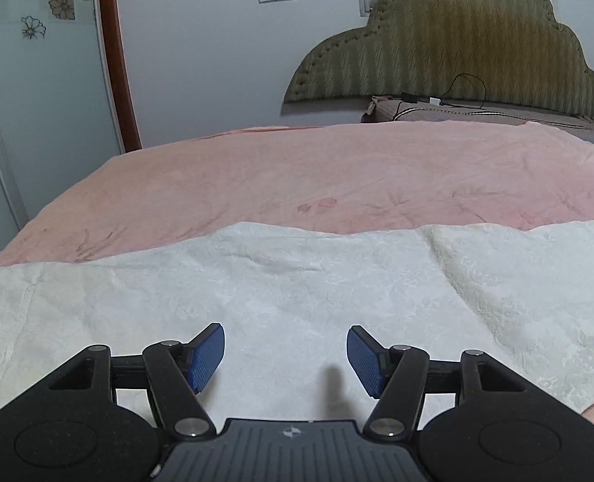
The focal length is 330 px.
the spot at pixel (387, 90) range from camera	54.2 inches
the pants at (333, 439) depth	No pants in this image
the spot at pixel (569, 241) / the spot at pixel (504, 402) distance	11.9 inches
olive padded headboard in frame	True
